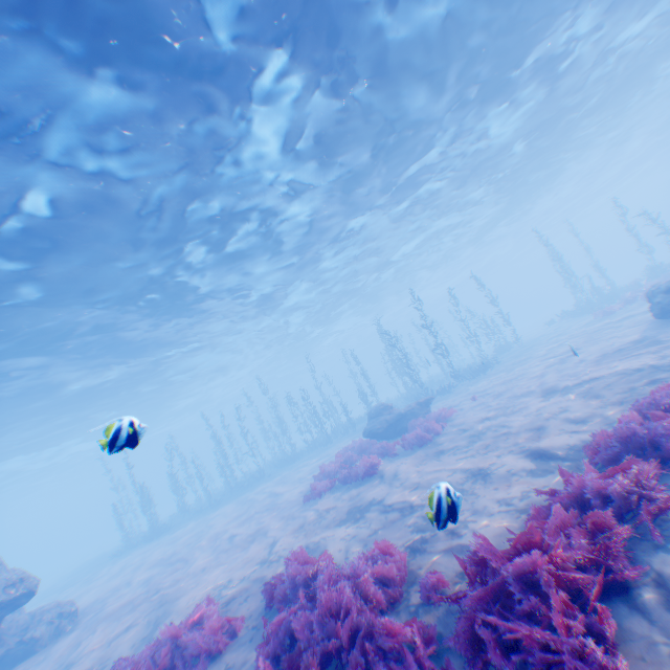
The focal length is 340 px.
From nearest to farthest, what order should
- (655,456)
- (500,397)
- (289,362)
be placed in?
(655,456) < (500,397) < (289,362)

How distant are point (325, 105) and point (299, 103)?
1090 mm

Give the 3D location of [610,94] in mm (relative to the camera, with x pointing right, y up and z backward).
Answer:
(18450, 16069, -22406)

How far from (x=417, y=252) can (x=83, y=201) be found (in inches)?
1153

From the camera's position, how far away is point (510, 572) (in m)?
3.57

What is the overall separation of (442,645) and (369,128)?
1648 centimetres

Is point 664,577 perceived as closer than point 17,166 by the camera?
Yes

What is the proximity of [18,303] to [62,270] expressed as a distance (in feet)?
8.84

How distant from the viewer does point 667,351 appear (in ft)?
31.2

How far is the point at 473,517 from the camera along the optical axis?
6.06 metres

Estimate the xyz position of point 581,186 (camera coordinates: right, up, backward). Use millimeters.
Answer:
(30771, 18489, -41812)

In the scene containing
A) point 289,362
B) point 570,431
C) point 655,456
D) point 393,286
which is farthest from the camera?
point 289,362

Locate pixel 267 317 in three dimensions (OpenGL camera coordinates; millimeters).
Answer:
(-6324, 1618, -31375)

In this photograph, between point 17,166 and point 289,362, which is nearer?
point 17,166

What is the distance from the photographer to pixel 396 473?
11.0m

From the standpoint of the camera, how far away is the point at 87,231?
41.2 feet

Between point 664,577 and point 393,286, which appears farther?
point 393,286

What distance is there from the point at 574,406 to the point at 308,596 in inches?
314

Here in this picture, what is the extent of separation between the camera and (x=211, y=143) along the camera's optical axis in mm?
11617

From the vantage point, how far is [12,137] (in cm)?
868

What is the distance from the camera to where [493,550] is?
393 cm

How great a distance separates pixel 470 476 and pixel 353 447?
1004 cm

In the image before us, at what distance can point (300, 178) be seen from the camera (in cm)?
1548
